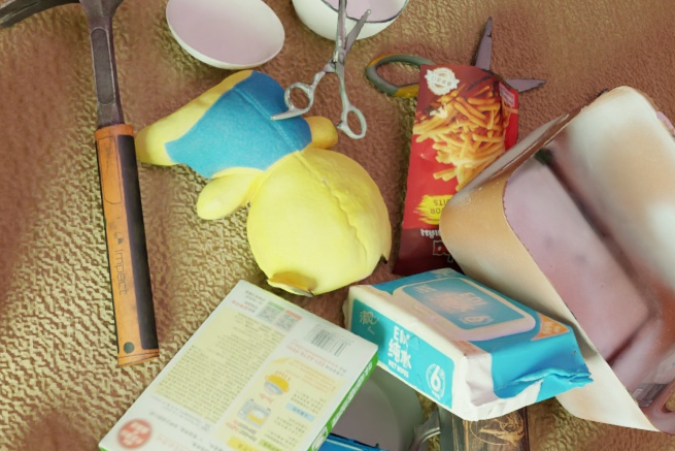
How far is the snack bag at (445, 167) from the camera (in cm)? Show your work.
Opposite edges: (472, 65), (445, 266)
Physical size ≈ 19.6 cm
Size in pixels = √((472 − 445)² + (266 − 65)²) = 203 px
Focal length ≈ 950 px
Distance = focal length × physical size / size in pixels = 950 × 19.6 / 203 = 91.7 cm
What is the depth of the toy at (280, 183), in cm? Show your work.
Opposite edges: (193, 99), (373, 270)
Physical size ≈ 20.9 cm
Size in pixels = √((373 − 193)² + (270 − 99)²) = 248 px
Distance = focal length × physical size / size in pixels = 950 × 20.9 / 248 = 80.1 cm
